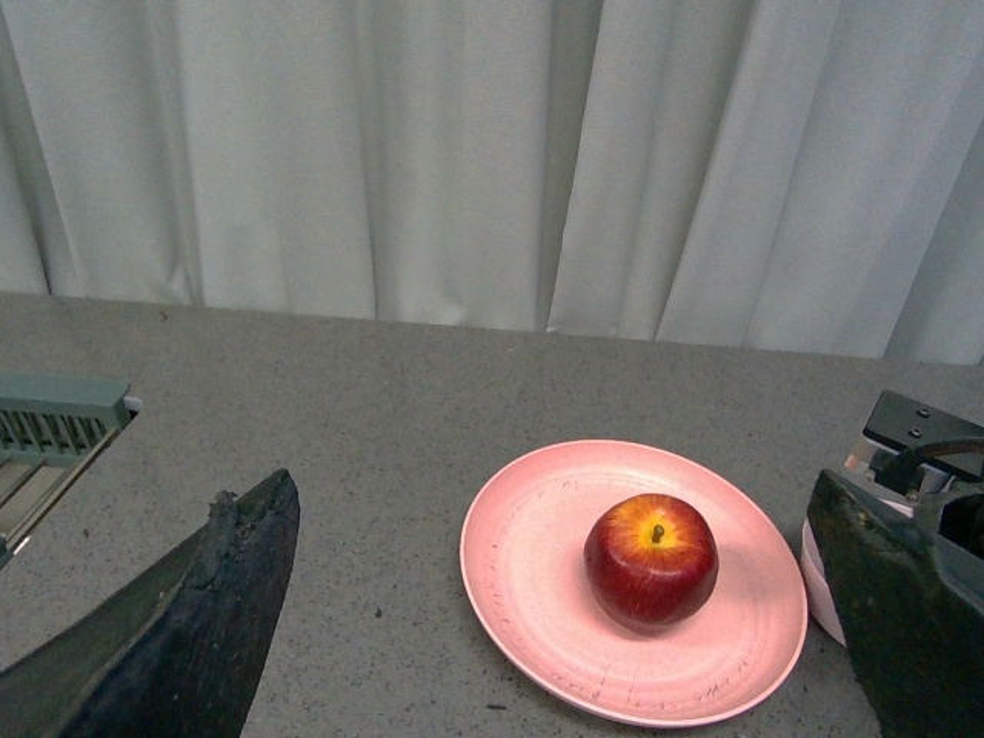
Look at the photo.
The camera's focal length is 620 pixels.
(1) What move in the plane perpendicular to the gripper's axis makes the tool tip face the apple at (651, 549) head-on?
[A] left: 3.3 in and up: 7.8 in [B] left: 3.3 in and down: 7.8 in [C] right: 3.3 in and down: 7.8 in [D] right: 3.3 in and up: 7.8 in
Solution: [C]
